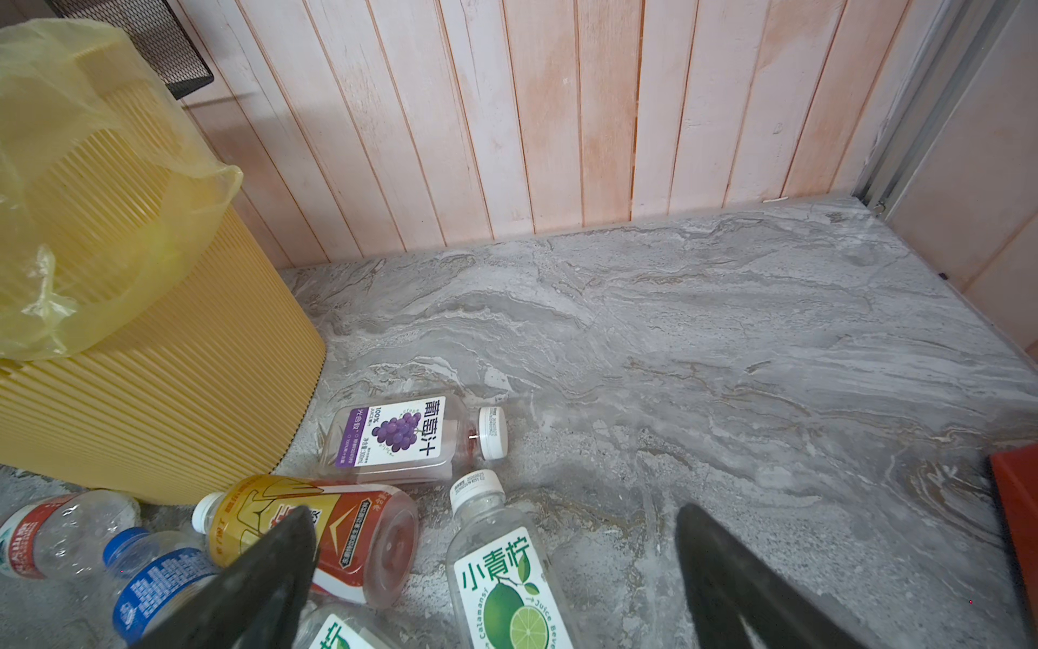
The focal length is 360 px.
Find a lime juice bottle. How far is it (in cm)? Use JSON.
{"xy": [506, 596], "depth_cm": 21.9}
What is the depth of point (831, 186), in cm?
45.8
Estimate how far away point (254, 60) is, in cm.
43.1
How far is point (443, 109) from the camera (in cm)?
44.8
